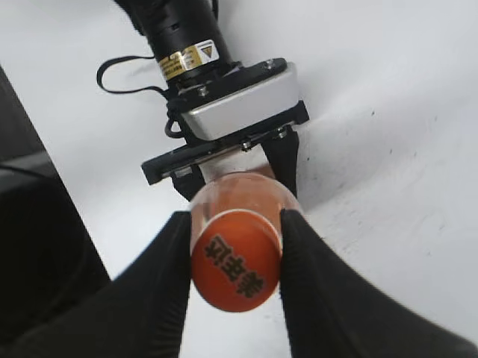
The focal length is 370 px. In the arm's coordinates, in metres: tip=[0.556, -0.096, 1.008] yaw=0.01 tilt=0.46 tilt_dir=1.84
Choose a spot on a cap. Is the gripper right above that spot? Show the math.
Cap: pixel (235, 270)
Where the gripper would land: (237, 241)
Gap right in the picture ≈ 0.001 m
Gap up in the picture ≈ -0.005 m
Picture right, in the arm's axes = (cos(yaw), sin(yaw)) = (cos(0.01), sin(0.01)) = (1.000, 0.010)
Picture up, in the arm's axes = (-sin(yaw), cos(yaw)) = (-0.010, 1.000)
Move = gap right · picture right + gap up · picture up = 0.001 · (1.000, 0.010) + (-0.005) · (-0.010, 1.000) = (0.001, -0.005) m
Target = tip + move = (0.556, -0.096) + (0.001, -0.005) = (0.557, -0.101) m
Distance to move = √(0.001² + (-0.005)²) = 0.005 m
Lined up (within 0.02 m)? 0.005 < 0.02, so yes
